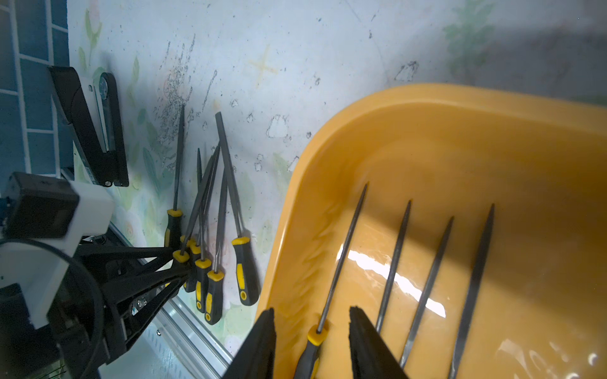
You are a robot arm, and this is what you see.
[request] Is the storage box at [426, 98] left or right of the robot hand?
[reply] My answer: right.
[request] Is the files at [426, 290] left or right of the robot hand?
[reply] My answer: right.
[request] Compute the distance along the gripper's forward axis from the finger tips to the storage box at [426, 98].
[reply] Around 14 mm forward.
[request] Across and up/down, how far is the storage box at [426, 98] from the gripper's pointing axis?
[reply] Shift 39 mm right and 83 mm up.
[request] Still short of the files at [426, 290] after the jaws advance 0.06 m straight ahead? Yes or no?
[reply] no
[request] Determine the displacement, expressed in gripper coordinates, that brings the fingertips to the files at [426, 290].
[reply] It's 75 mm right, 21 mm down and 33 mm forward in the gripper's frame.
